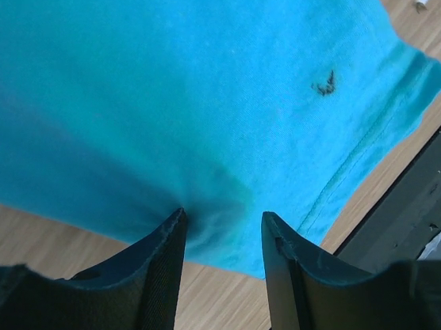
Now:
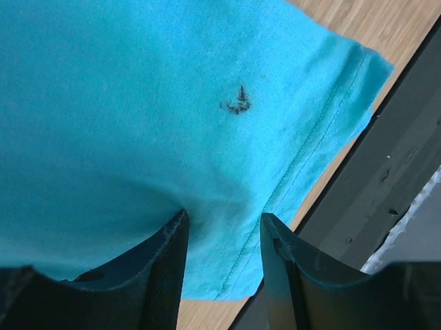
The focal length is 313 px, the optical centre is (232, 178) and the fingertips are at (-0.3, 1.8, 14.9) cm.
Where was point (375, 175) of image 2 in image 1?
[426, 187]
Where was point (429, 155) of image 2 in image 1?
out of view
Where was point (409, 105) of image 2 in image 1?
out of view
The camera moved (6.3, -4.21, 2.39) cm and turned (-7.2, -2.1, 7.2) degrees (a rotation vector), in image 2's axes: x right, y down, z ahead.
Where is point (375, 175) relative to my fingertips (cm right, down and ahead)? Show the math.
Match in image 1: (426, 187)
Lens distortion: small
Without the rotation = (426, 187) rotated by (7.2, 2.1, -7.2) degrees = (441, 121)
Disparity in x = 441 − 375 = 66 px
Pixels from centre = 441 − 232 = 209 px
Depth = (focal length × move right − pixels from centre × move ahead) ÷ disparity = (313 × 6.3 − 209 × 2.39) ÷ 66 = (1971.9 − 499.51) ÷ 66 = 1472.39 ÷ 66 = 22.3 cm
Right of the camera = (x − centre x) × depth ÷ focal length = (375 − 232) × 22.3 ÷ 313 = 10.2 cm
Down from the camera = (y − centre y) × depth ÷ focal length = (175 − 178) × 22.3 ÷ 313 = -0.2 cm
From the fingertips = (right, down, depth) − fingertips = (10.2, -0.2, 22.3) − (-0.3, 1.8, 14.9) = (10.5, -2.0, 7.4) cm
Between the fingers? no
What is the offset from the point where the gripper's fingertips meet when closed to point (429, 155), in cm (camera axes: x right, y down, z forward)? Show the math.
Match in image 1: out of view, so can't triangulate
Depth by eye ≈ 23.3 cm
Right of the camera ≈ 14.9 cm
Down from the camera ≈ -1.7 cm
From the fingertips = (right, down, depth) − fingertips = (14.9, -1.7, 23.3) − (-0.3, 1.8, 14.9) = (15.2, -3.5, 8.4) cm
Between the fingers? no
